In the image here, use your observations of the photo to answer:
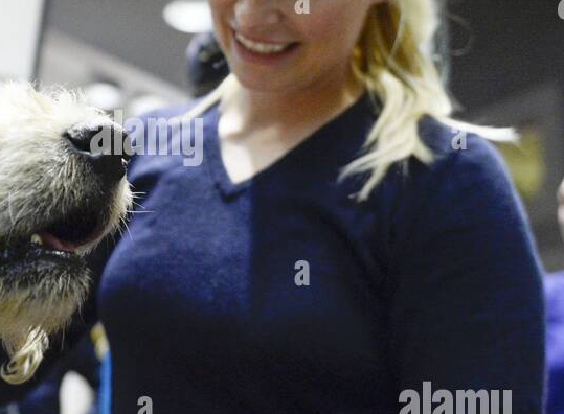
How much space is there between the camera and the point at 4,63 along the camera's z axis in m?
2.05

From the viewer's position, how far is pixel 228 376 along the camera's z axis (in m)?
0.76

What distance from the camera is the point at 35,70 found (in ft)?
6.94

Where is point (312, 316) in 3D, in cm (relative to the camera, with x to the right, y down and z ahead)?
(2, 10, 74)

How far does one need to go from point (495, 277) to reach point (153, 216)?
341mm

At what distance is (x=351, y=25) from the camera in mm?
851

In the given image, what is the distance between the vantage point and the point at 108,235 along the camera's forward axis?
0.81 metres

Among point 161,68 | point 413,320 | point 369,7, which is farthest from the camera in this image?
point 161,68

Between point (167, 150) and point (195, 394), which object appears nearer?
point (195, 394)

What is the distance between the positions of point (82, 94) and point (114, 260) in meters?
0.20

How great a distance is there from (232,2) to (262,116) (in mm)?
135

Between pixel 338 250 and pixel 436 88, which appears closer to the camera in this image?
pixel 338 250

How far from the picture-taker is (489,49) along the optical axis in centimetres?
145

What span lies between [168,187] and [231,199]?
8 cm

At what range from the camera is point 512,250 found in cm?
76

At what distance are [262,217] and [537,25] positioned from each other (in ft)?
3.00

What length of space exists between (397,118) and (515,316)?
0.22 m

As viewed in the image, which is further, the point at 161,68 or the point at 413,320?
the point at 161,68

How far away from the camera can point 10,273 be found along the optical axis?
2.16ft

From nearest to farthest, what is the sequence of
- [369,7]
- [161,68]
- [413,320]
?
[413,320] < [369,7] < [161,68]

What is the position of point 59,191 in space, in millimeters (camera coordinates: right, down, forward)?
(-196, -13, 700)

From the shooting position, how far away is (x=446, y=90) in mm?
1081

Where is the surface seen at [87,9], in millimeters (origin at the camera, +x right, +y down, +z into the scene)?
(-564, -574, 2304)
